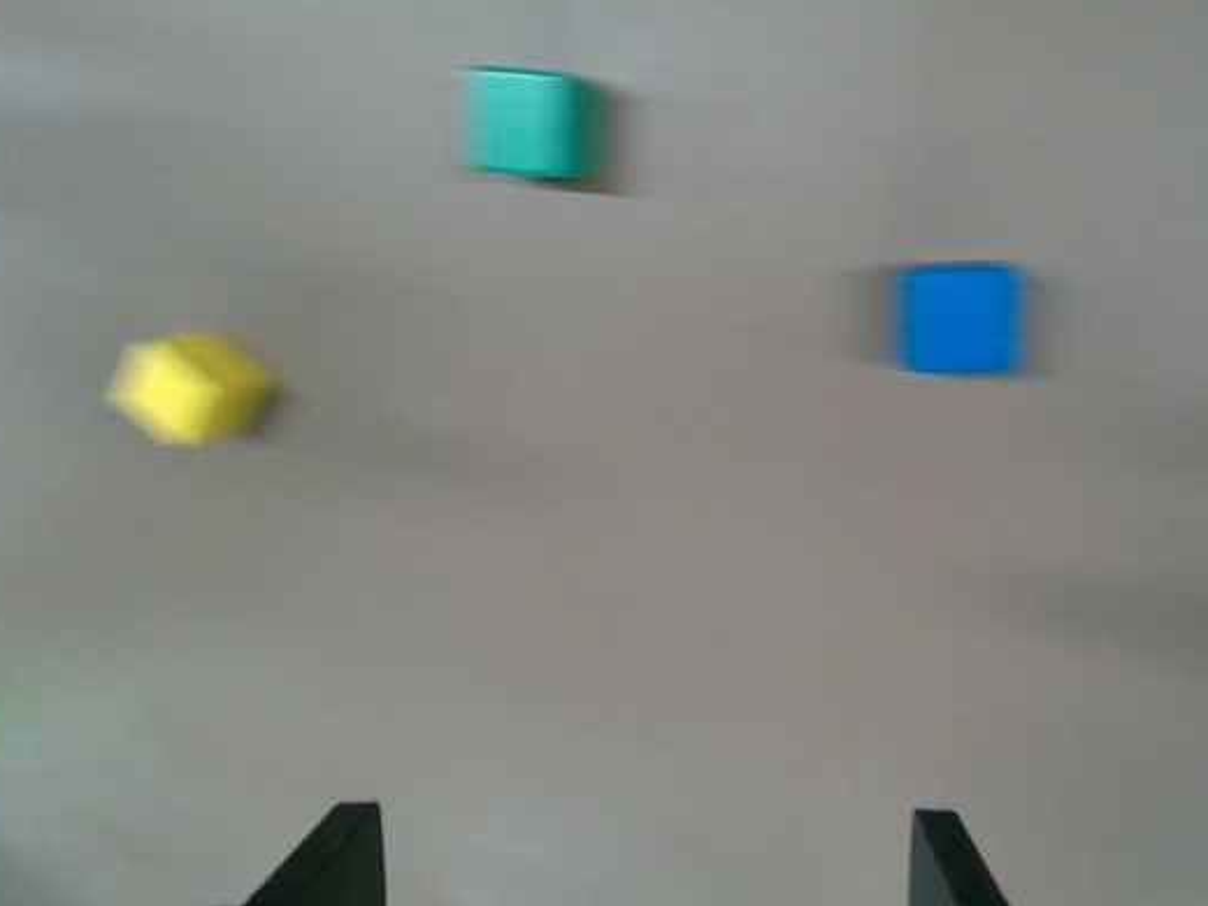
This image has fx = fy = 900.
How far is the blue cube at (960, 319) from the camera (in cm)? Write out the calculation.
Real size ≈ 5.1 cm
Endpoints: (960, 263), (960, 372)
Apparent size = 372 − 263 = 109 px
Depth = focal length × real size ÷ apparent size = 900 × 5.1 ÷ 109 = 42.1 cm
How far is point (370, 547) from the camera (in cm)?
61.5
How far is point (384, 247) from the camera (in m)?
0.538
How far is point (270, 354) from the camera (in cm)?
58.4
